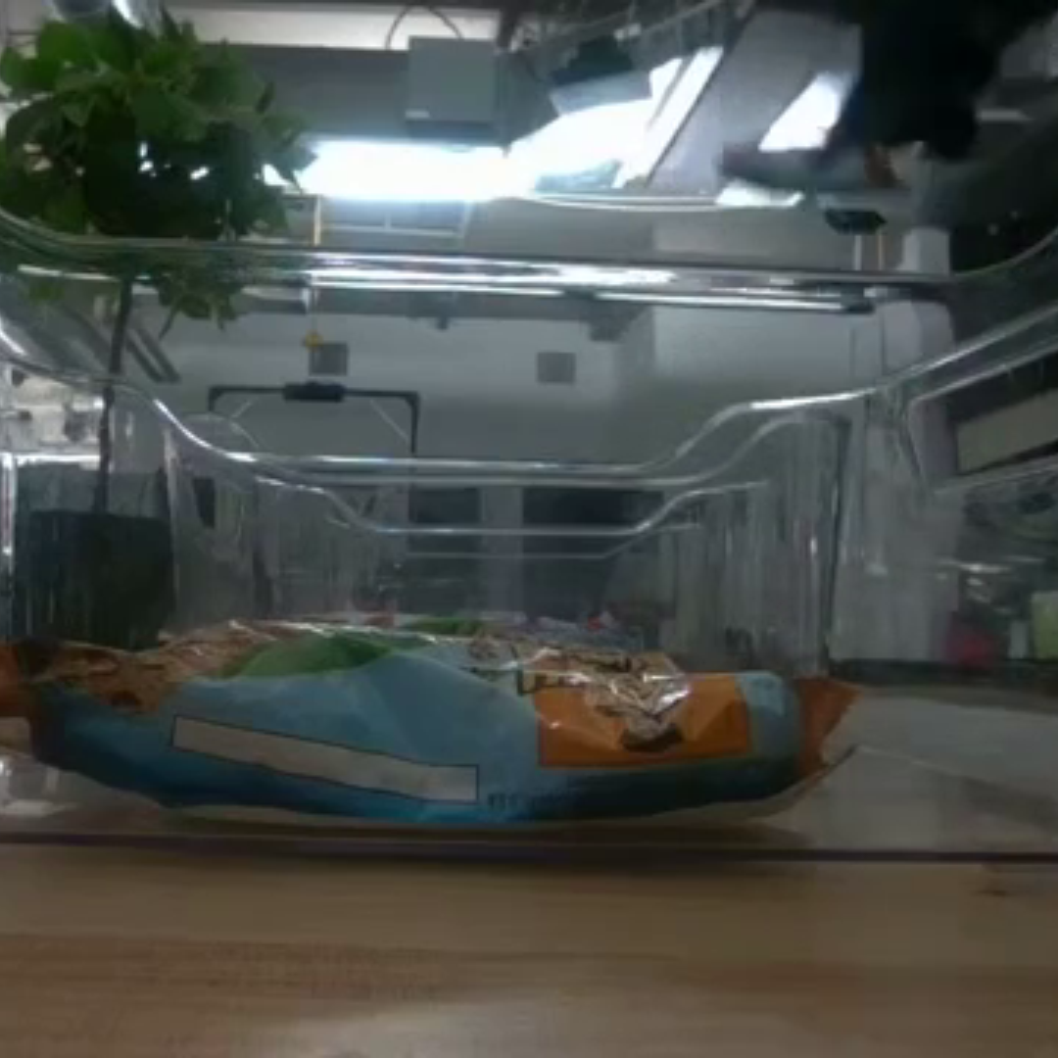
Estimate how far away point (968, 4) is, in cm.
45.8
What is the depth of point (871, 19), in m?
0.574
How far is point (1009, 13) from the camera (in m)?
0.507
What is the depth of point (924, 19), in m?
0.497
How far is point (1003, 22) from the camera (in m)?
0.509
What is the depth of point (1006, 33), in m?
0.514
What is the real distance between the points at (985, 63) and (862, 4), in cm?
8.3
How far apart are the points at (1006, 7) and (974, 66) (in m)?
0.033
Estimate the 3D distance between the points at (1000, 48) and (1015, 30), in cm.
1.0
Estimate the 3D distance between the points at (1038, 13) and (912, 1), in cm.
8.8
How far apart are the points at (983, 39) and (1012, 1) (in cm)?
2.5
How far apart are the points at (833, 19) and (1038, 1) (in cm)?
11.2
